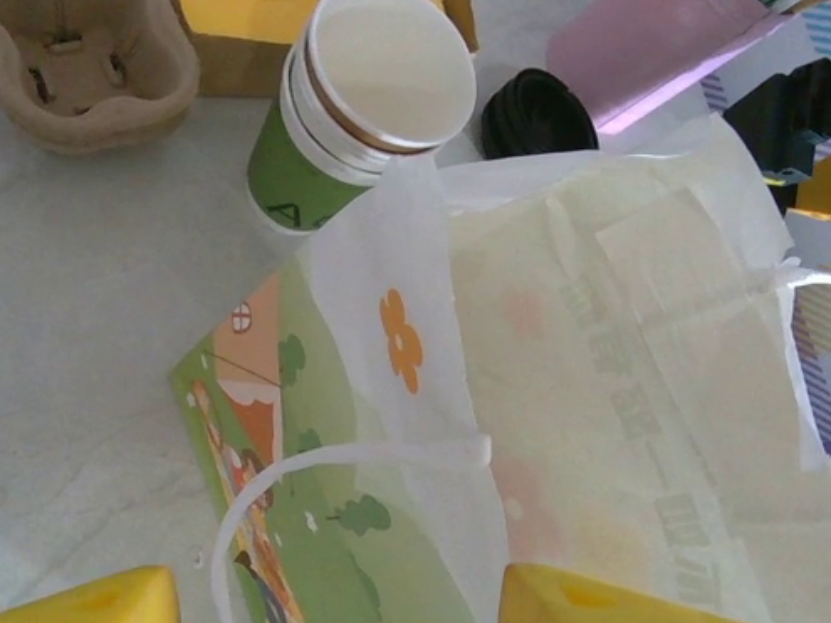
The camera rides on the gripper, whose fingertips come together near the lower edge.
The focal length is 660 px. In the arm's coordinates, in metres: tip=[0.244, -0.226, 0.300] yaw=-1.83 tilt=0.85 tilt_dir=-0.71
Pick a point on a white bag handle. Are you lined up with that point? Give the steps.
White bag handle: pixel (467, 454)
Spot straight below the gripper: (93, 563)
Offset right in the image ≈ 0.042 m
Offset up in the image ≈ 0.026 m
Image right, in the arm's axes = (cos(yaw), sin(yaw)) = (cos(-1.83), sin(-1.83)) = (-0.256, -0.967)
Image up, in the arm's axes = (-sin(yaw), cos(yaw)) = (0.967, -0.256)
Move = offset right × image right + offset up × image up = 0.042 × (-0.256, -0.967) + 0.026 × (0.967, -0.256) = (0.014, -0.047) m
Target = tip + move = (0.244, -0.226) + (0.014, -0.047) = (0.258, -0.273) m
Distance to move = √(0.014² + (-0.047)²) = 0.049 m
Lined up (within 0.02 m)? 0.049 ≥ 0.02, so no
